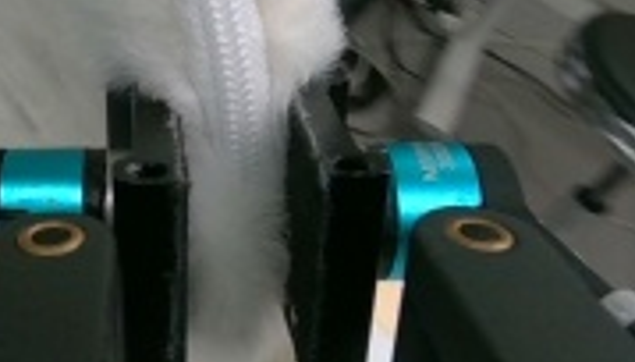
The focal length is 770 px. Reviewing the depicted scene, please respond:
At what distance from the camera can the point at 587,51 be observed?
957 mm

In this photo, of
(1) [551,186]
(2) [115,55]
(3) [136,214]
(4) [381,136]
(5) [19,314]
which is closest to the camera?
(5) [19,314]

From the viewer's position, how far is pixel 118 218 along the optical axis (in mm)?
85

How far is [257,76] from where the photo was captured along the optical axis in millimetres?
104

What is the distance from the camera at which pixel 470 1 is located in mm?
2044

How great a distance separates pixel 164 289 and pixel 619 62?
0.937 metres

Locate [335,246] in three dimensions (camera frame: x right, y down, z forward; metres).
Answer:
(0.002, 0.008, 0.092)

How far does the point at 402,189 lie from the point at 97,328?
44 mm

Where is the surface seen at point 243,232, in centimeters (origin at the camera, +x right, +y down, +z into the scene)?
(-1.1, 0.7, 11.1)

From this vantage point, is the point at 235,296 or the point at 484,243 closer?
the point at 484,243

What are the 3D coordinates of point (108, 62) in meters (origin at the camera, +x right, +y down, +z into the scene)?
(-0.030, -0.017, 0.107)

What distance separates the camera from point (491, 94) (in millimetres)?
1873

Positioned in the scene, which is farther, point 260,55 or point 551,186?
point 551,186

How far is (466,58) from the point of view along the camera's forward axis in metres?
1.777

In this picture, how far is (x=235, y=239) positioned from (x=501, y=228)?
1.65 inches

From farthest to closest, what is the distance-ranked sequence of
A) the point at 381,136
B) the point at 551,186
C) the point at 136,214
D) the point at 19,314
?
the point at 551,186, the point at 381,136, the point at 136,214, the point at 19,314

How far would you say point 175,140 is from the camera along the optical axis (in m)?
0.096

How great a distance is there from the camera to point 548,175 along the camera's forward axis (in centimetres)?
174.4

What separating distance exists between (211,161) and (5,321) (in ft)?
0.162

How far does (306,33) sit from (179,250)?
38 mm

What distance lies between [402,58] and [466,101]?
16.7 cm

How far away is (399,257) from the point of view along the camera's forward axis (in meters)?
0.093

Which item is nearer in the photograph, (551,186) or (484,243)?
(484,243)
